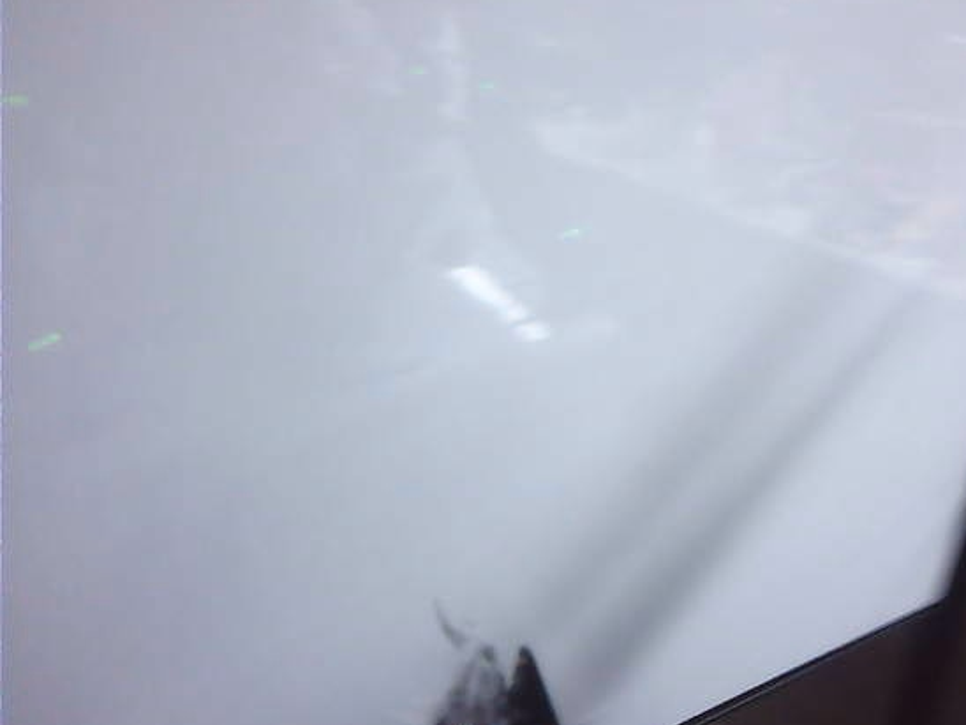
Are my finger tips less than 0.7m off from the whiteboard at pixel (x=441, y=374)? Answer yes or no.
yes
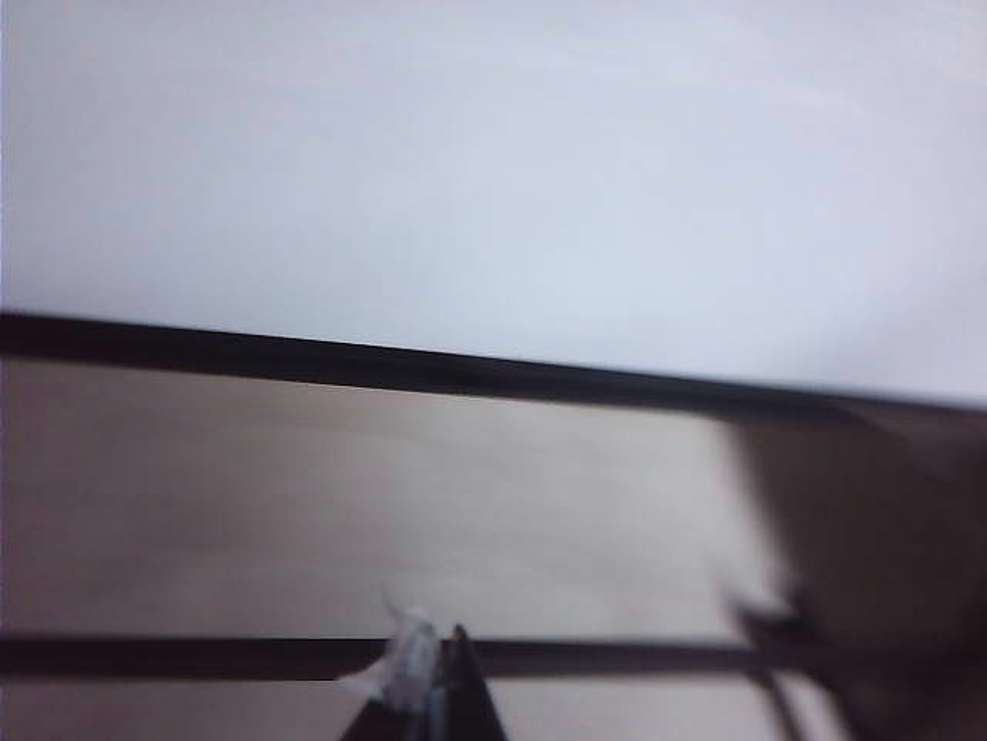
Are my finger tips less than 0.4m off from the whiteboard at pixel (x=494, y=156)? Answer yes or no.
yes
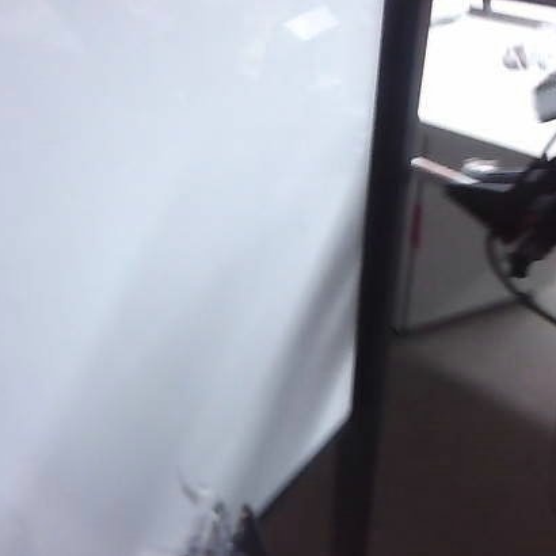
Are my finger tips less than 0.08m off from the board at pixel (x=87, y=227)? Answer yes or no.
no
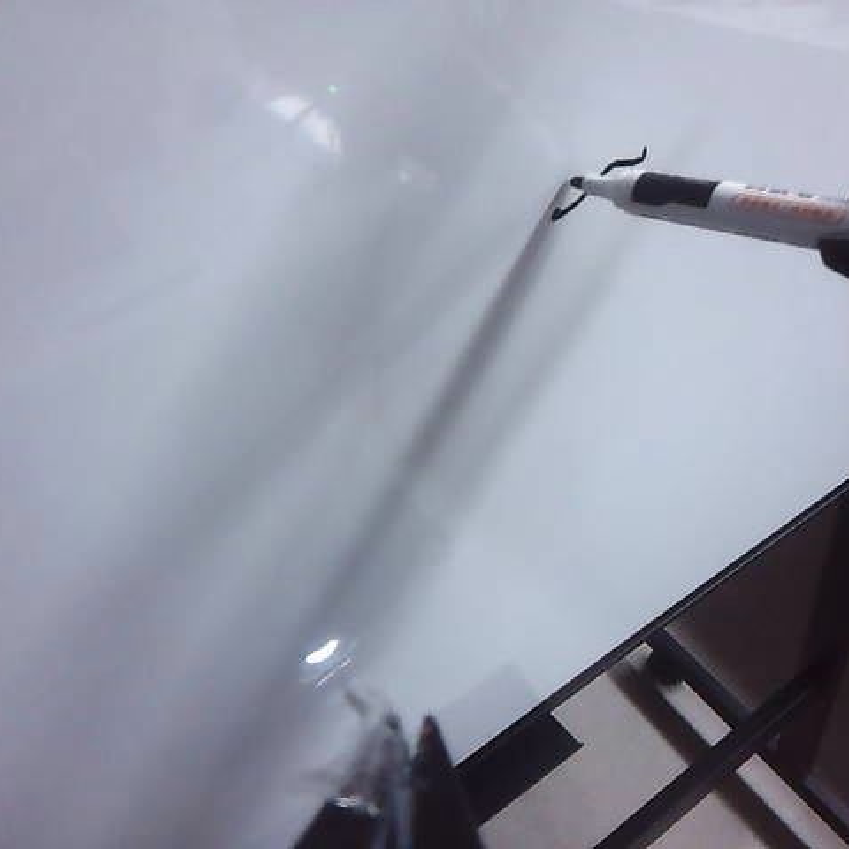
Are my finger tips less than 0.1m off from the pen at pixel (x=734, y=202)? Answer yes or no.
no
